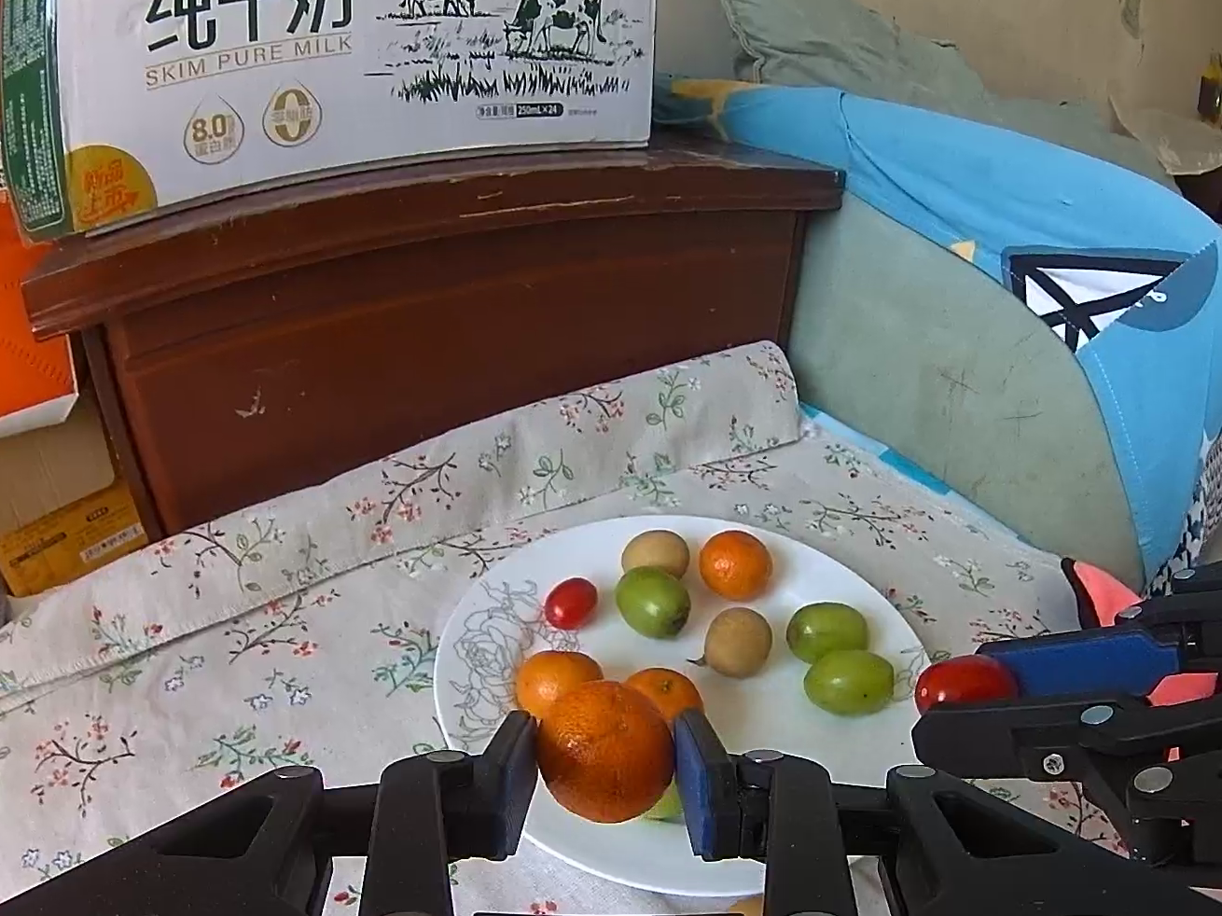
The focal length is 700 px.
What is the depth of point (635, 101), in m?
0.37
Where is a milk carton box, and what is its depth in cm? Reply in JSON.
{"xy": [177, 59], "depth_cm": 21.4}
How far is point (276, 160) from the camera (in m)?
0.27
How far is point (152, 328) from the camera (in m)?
0.25
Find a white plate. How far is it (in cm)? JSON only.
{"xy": [493, 628], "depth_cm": 28.4}
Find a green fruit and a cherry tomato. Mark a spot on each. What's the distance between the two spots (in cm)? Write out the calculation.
Green fruit: at (654, 603), depth ≈ 28.3 cm
Cherry tomato: at (571, 603), depth ≈ 29.0 cm
Difference in the image plane ≈ 3.4 cm
Depth difference = 29.0 − 28.3 = 0.7 cm
Total distance = √(difference in the image plane² + depth difference²) = √(3.4² + 0.7²) = 3.5 cm
